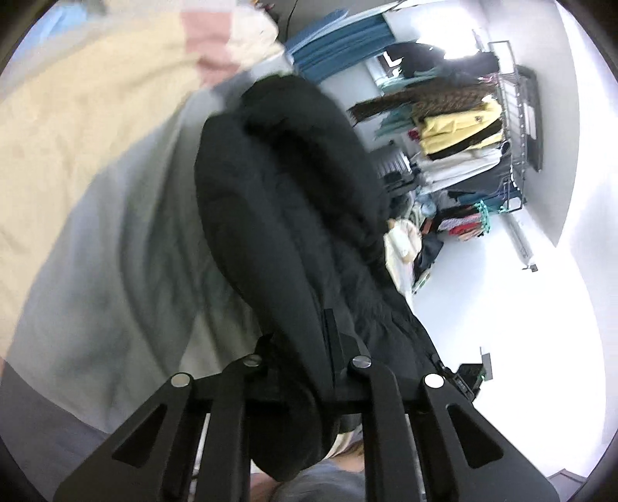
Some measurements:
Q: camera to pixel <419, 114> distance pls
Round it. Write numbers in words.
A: one hundred fourteen centimetres
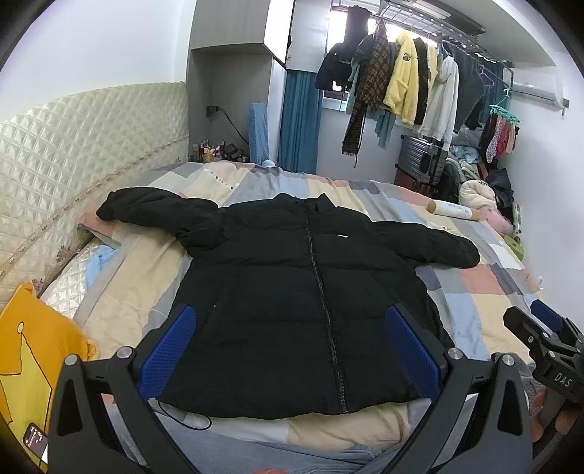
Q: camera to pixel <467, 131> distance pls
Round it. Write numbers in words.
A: one hundred forty-nine centimetres
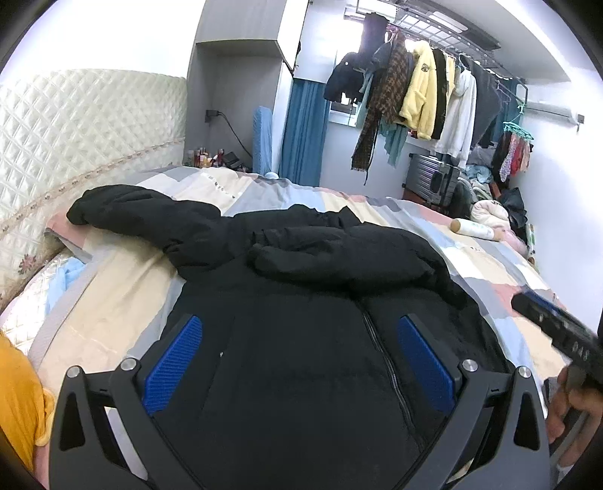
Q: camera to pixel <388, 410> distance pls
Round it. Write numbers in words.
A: twenty centimetres
